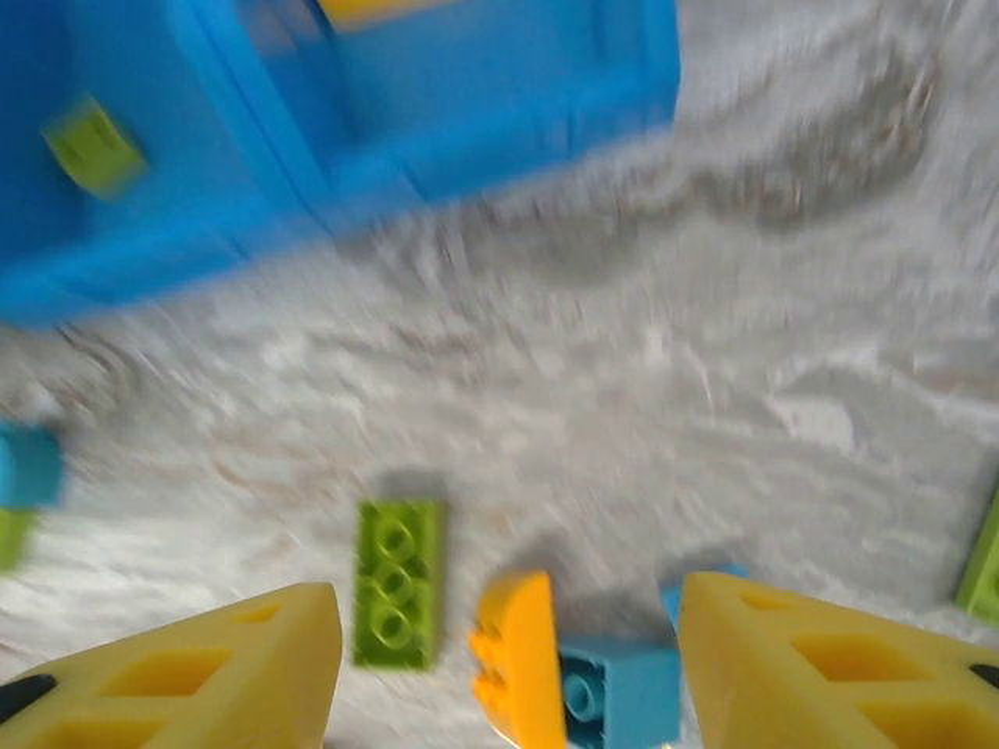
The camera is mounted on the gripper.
(1) Which way is the smaller lime brick seen at 91,149, left or right of the gripper jaws?
Solution: Left
(2) Tell me which way, left or right, the TCP should go for the small green brick seen at 400,534.
Solution: Left
(3) so is the blue brick seen at 618,685 left of the tool tip or what
(Y/N)
Solution: N
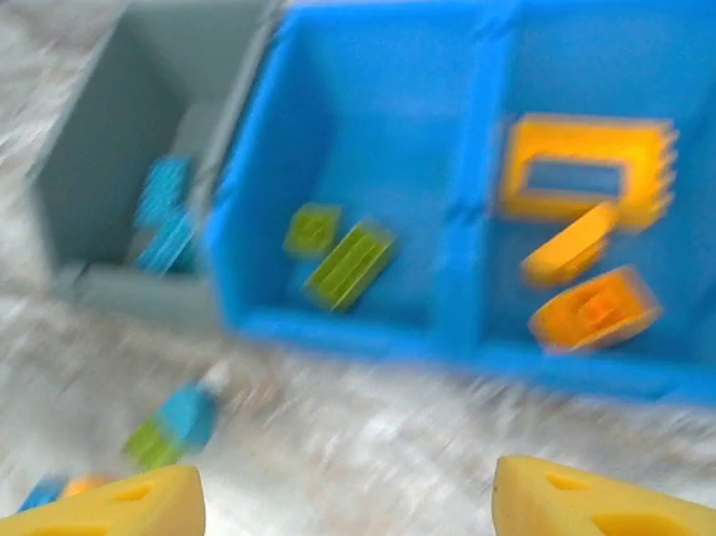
(4) Which way is the bright blue container seen at 384,107, left or right of the gripper jaws?
Solution: Right
